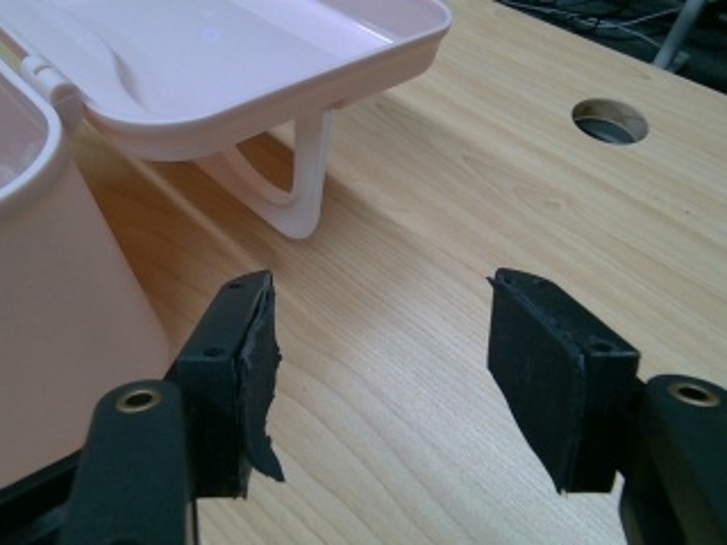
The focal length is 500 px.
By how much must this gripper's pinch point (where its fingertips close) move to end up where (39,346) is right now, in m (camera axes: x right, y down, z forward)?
(-0.104, 0.016, 0.035)

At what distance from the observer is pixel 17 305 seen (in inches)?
5.20

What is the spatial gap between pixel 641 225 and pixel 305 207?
0.190 metres

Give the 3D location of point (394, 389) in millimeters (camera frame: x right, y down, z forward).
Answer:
(13, 52, 221)

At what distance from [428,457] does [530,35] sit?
35.2cm

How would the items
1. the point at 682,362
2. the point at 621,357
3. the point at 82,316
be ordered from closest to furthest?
the point at 621,357
the point at 82,316
the point at 682,362

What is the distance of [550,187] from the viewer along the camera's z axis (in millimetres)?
301

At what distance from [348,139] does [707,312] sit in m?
0.221

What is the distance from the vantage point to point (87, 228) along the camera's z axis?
0.466 ft

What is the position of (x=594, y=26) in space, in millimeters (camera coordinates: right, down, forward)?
(780, -837, 1699)

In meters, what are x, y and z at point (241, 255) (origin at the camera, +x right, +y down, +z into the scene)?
(-0.065, -0.009, 0.263)

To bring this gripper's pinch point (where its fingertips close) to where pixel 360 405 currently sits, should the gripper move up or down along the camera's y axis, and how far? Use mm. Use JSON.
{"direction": "down", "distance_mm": 52}

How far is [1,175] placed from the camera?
29.0 cm

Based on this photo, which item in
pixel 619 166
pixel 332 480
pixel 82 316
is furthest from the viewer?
pixel 619 166

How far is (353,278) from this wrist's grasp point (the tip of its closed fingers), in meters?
0.144

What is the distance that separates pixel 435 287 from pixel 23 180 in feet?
0.608

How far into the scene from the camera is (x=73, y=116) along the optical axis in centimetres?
13.1

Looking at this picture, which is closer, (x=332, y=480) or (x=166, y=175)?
(x=332, y=480)

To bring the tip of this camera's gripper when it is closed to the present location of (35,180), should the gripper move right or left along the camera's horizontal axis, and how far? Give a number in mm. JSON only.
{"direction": "left", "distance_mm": 84}

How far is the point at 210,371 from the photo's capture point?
0.226ft

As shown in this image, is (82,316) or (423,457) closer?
(82,316)

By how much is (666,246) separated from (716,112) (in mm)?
145

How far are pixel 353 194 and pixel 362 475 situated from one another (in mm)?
159

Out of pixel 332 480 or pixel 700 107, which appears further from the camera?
pixel 700 107

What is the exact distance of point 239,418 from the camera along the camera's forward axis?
0.070 m

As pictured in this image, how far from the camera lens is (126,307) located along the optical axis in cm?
17.5

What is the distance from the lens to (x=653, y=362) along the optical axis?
0.766 feet
